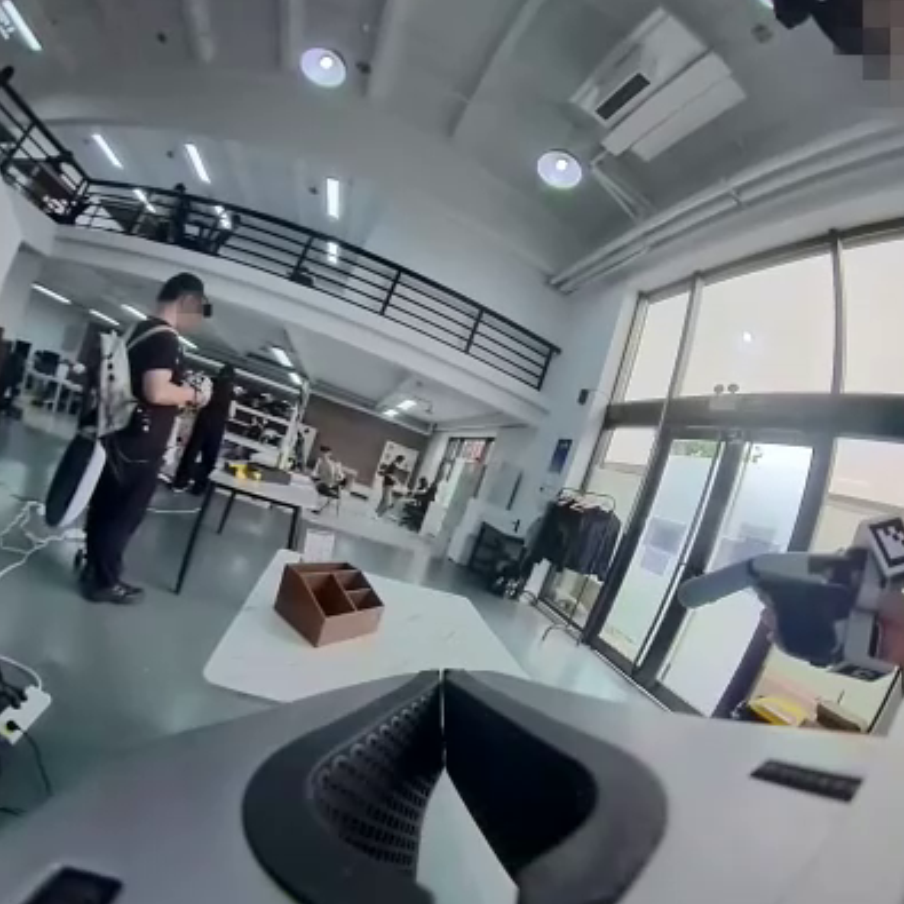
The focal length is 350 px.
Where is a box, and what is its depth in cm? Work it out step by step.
Position in the image: (326, 593)
Opposite edges: (275, 604), (381, 604)
Span in the image = 381 - 275 = 106 px
True span: about 24.8 cm
Depth = focal length * true span / span in the image = 350 * 24.8 / 106 = 81.9 cm
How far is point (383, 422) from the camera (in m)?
7.233
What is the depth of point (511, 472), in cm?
507.0
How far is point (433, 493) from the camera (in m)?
6.631
